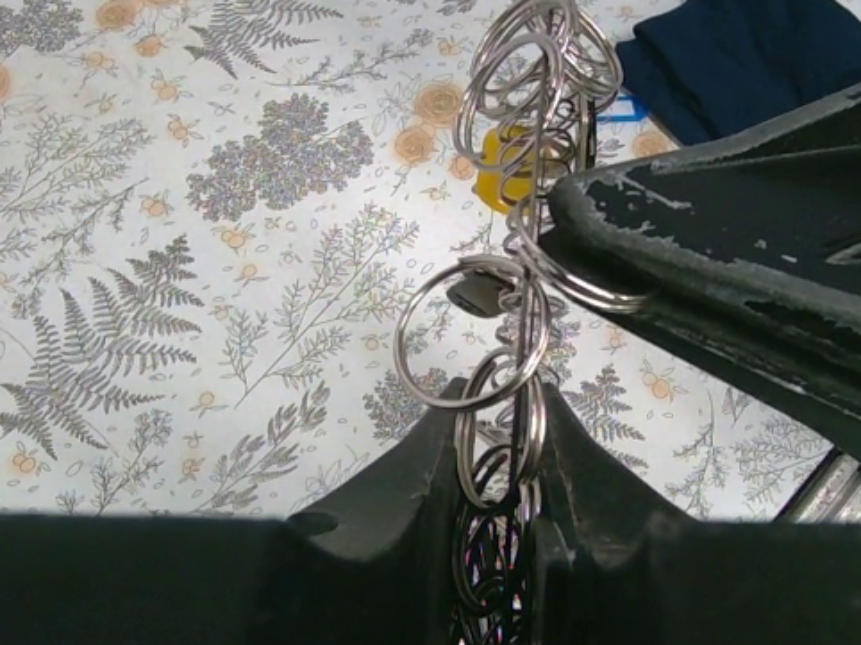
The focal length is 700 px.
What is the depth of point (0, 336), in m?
0.428
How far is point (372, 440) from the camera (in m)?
0.431
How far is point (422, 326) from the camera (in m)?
0.459
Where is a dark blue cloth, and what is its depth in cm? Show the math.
Pixel: (760, 45)
Edge pixels: (650, 110), (839, 4)
Apparent size = √((839 − 650)² + (110 − 4)²) = 217 px
Actual size ≈ 16.7 cm
Depth = focal length × actual size ÷ apparent size = 700 × 16.7 ÷ 217 = 53.9 cm
